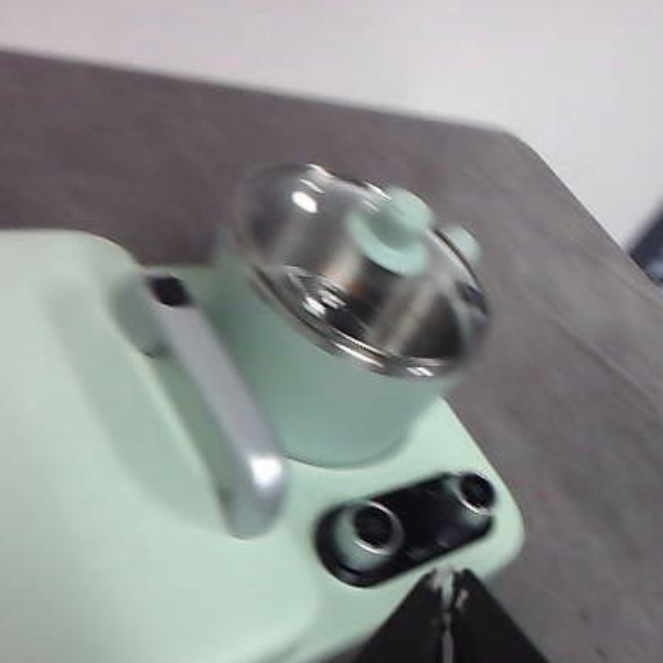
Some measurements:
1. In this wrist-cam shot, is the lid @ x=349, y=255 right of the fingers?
nope
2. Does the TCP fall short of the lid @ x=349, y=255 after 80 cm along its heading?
nope
